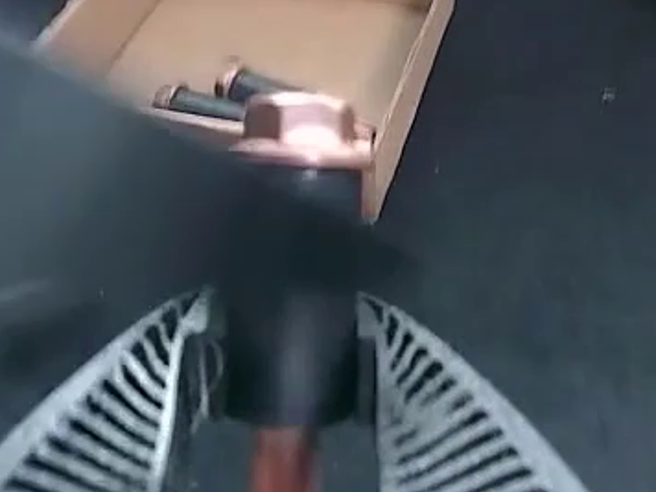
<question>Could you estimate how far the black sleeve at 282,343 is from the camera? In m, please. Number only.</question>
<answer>0.124</answer>
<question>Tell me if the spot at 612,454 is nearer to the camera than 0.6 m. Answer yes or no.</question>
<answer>yes</answer>
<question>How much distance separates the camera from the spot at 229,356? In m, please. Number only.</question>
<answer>0.126</answer>
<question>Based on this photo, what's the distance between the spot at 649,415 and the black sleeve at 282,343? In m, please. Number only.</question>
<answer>0.177</answer>
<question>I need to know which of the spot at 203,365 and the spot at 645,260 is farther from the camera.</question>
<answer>spot at 645,260</answer>
